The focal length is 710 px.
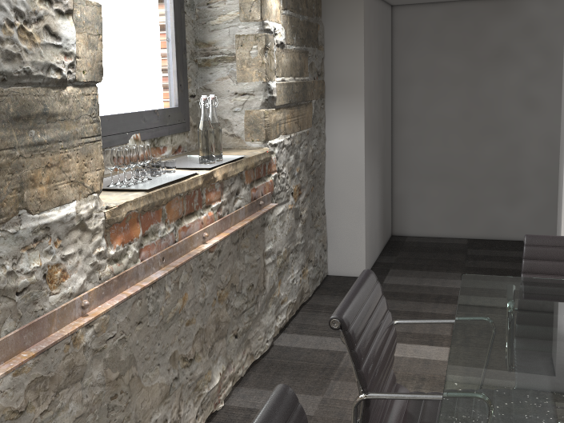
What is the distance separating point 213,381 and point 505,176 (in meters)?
3.85

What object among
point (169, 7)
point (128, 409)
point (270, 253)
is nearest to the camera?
point (128, 409)

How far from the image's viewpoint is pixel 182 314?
9.04 feet

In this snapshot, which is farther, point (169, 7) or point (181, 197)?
point (169, 7)

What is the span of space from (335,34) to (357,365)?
135 inches

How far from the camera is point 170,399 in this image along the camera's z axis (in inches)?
105

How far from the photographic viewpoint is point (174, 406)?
8.83 ft

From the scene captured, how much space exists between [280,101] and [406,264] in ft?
6.81

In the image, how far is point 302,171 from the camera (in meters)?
4.40

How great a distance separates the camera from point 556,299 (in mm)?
2330

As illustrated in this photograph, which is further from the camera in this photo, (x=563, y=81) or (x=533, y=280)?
(x=563, y=81)

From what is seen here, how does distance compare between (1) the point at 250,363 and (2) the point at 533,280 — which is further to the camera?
(1) the point at 250,363

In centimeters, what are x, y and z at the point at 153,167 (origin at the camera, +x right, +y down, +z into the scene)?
(-49, -17, 271)

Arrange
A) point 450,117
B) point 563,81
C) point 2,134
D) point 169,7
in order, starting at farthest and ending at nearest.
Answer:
point 450,117 → point 563,81 → point 169,7 → point 2,134

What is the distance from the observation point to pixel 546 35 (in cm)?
574

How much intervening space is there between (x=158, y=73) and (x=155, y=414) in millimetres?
1614

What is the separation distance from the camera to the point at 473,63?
19.5 ft

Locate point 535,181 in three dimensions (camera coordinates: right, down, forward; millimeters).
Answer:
(2122, -256, 5982)

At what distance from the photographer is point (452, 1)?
5893mm

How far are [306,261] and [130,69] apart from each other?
1963mm

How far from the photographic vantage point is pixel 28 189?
182cm

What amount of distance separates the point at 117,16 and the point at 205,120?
573mm

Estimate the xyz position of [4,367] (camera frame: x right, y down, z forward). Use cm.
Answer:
(-66, 37, 167)
